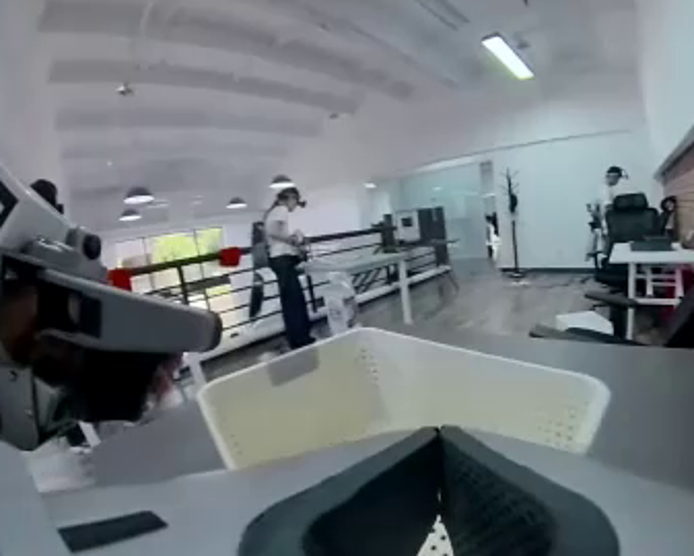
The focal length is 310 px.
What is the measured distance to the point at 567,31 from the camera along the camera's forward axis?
2.413 m

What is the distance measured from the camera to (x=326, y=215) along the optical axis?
247.93 inches

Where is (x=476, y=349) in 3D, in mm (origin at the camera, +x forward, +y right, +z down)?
(637, 281, 161)

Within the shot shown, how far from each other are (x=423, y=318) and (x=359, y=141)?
4622mm

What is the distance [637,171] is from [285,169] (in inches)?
259.97

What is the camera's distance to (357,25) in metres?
3.108

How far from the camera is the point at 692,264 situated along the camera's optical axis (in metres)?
0.903

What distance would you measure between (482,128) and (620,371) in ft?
17.637

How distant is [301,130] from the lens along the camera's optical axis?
611.7 cm

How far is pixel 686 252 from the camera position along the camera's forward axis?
3.512 ft

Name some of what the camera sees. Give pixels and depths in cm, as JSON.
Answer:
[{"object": "box", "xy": [398, 392], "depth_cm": 44.2}]

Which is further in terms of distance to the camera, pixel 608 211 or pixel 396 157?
pixel 396 157

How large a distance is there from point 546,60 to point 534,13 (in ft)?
4.141

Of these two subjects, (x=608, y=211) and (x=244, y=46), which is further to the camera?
(x=244, y=46)

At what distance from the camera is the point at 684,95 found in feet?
2.679

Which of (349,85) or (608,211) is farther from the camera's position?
(349,85)

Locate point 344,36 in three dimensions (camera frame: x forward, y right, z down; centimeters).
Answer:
(325.9, -18.5, -287.3)

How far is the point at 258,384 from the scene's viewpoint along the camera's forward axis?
39.9 cm
